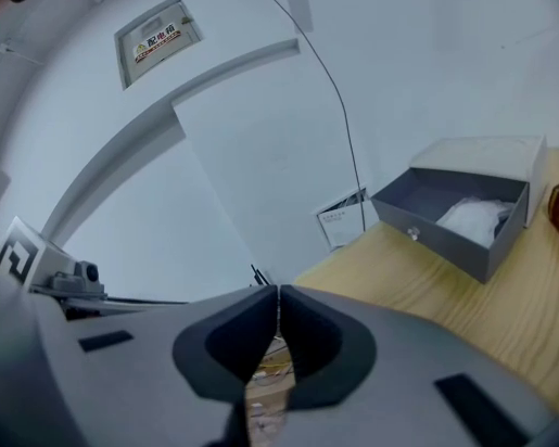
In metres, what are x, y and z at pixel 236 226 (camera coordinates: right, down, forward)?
(-0.195, 0.014, 0.726)

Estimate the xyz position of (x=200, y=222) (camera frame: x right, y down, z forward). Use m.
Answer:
(-0.399, 0.003, 0.779)

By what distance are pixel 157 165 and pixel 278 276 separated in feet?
2.744

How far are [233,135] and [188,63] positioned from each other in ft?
1.361

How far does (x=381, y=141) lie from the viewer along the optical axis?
0.589 m

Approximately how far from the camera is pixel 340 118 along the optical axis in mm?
651

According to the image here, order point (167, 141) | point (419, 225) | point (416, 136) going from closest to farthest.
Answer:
point (419, 225) → point (416, 136) → point (167, 141)

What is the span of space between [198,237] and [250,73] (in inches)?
32.98

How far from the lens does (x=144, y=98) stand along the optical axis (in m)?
0.480

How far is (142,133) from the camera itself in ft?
2.039

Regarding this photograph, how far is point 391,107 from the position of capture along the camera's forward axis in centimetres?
45.2

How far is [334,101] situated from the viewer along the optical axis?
2.055ft

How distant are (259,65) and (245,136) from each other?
36.1cm

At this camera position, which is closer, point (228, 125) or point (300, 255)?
point (228, 125)

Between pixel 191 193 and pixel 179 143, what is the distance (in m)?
0.262

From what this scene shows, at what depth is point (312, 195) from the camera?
2.390 ft

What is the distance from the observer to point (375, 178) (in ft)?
2.450

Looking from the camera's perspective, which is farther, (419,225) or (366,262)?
(366,262)

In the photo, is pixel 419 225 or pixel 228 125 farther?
pixel 228 125

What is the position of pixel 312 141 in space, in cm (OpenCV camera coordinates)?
(14.7, -36.3, 66.7)

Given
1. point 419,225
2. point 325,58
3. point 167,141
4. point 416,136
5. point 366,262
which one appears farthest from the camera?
point 167,141

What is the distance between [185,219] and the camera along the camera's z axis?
76.8cm

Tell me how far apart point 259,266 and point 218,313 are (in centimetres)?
74.0
